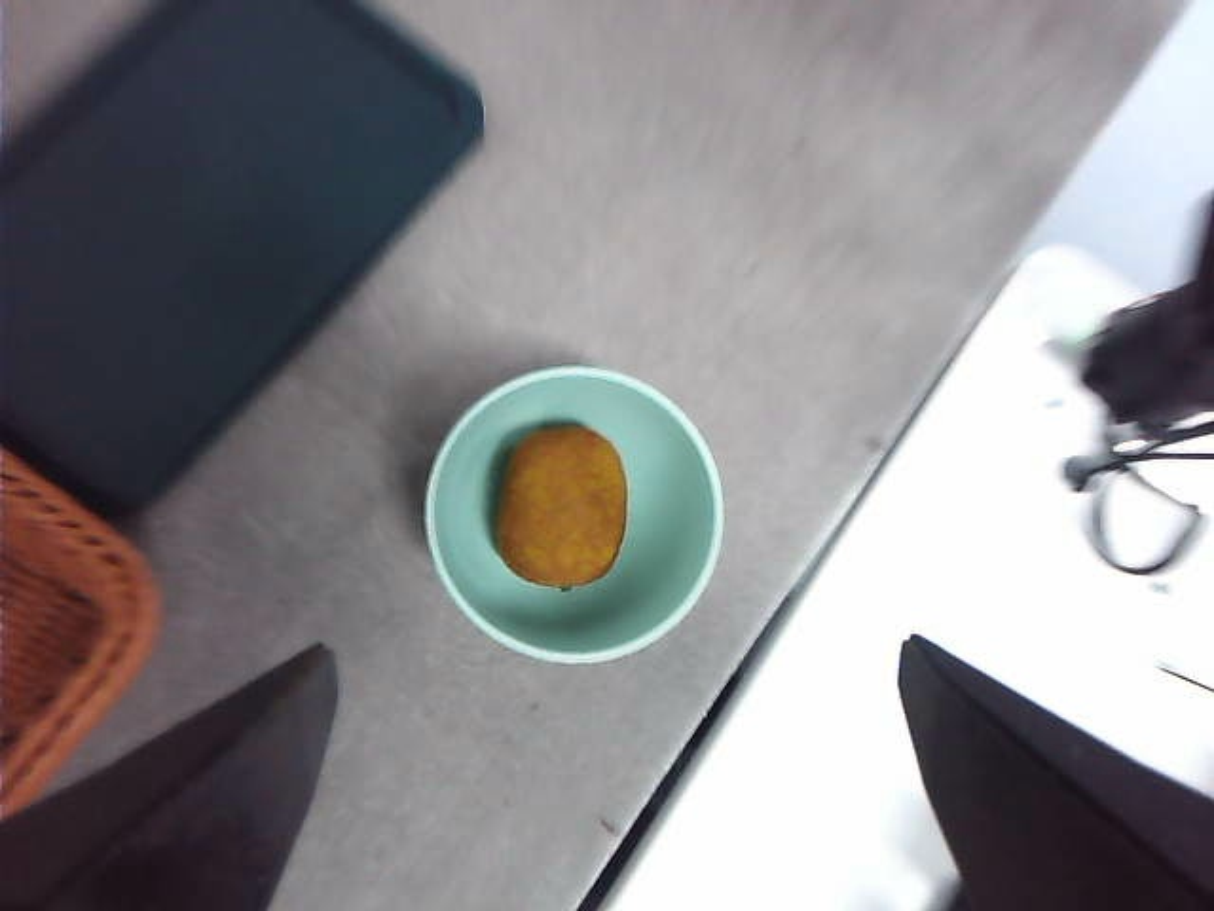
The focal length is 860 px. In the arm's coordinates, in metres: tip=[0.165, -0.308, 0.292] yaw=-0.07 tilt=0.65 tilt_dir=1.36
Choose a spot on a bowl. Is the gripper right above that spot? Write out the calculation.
Bowl: pixel (459, 553)
Spot straight below the gripper: (560, 696)
Error right in the picture ~ -0.045 m
Error up in the picture ~ 0.059 m
Picture right, in the arm's axes = (cos(yaw), sin(yaw)) = (cos(-0.07), sin(-0.07)) = (0.998, -0.070)
Picture up, in the arm's axes = (-sin(yaw), cos(yaw)) = (0.070, 0.998)
Move = error right * picture right + error up * picture up = -0.045 * (0.998, -0.070) + 0.059 * (0.070, 0.998) = (-0.041, 0.062) m
Target = tip + move = (0.165, -0.308) + (-0.041, 0.062) = (0.124, -0.246) m
Length of the move = sqrt((-0.041)**2 + 0.062**2) = 0.074 m
Lined up (within 0.02 m)? 0.074 >= 0.02, so no
